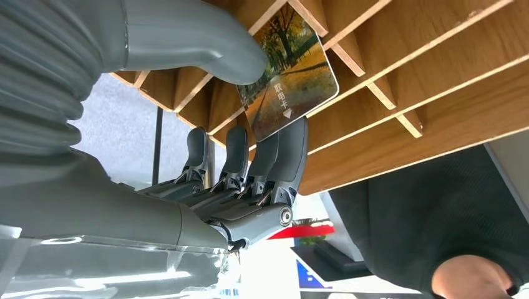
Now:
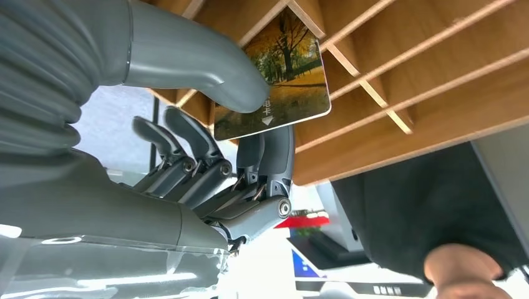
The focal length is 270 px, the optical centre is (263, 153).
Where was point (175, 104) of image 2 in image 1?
[173, 110]
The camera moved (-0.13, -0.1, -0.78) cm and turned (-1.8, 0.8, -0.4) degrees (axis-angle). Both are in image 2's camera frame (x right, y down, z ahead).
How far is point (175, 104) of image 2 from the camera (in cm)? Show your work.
Same point in image 1: (173, 110)
Lens distortion: small
With the camera's turn undone = (173, 110) rotated by (1.8, -0.8, 0.4) degrees = (169, 100)
Shift in x = 169 - 175 = -6 px, too small to triangulate
Estimated depth ≈ 15.7 cm
